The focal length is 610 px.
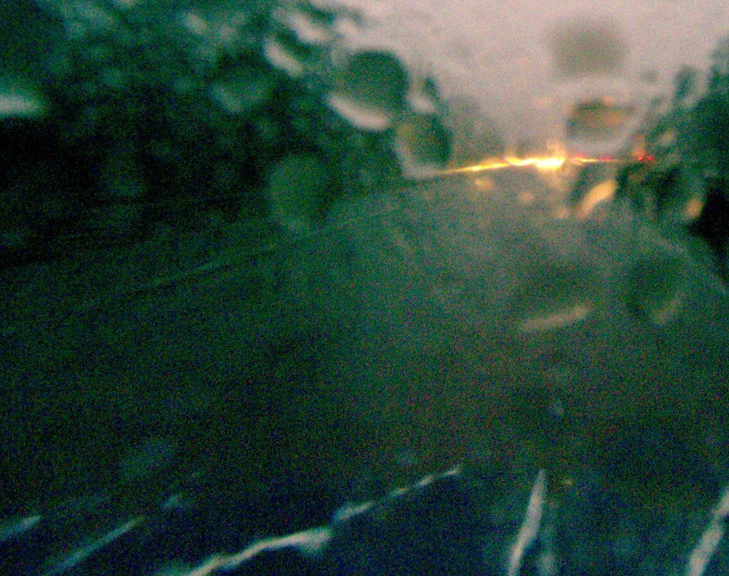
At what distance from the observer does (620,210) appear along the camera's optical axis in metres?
16.5

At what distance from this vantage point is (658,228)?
40.4 ft

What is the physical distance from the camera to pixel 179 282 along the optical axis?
415 inches

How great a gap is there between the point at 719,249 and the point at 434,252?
5.06m

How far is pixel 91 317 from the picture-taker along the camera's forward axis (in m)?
8.59

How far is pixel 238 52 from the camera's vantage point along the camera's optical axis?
176ft

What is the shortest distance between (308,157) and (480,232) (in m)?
38.0

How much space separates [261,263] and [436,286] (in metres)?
4.09

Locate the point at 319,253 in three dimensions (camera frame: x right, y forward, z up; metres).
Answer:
(-0.77, 12.58, 0.69)

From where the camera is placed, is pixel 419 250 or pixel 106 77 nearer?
pixel 419 250

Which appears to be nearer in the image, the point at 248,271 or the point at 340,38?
the point at 248,271

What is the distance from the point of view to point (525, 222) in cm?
564

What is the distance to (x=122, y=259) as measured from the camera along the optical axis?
13656mm

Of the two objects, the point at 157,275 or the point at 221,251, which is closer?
the point at 157,275

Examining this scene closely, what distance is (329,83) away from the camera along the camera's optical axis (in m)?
53.7

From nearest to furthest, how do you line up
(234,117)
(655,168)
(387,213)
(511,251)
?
(511,251) < (387,213) < (655,168) < (234,117)

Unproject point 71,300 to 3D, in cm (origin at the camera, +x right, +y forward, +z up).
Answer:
(-365, 977, -4)

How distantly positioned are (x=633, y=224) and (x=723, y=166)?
97.8 inches

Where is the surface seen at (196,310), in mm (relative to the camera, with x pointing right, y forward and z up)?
(-1838, 8300, -196)

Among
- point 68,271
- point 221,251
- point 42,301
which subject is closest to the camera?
point 42,301

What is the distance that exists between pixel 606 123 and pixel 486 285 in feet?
8.84

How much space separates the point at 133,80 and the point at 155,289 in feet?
159

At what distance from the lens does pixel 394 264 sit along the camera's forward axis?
34.6 feet
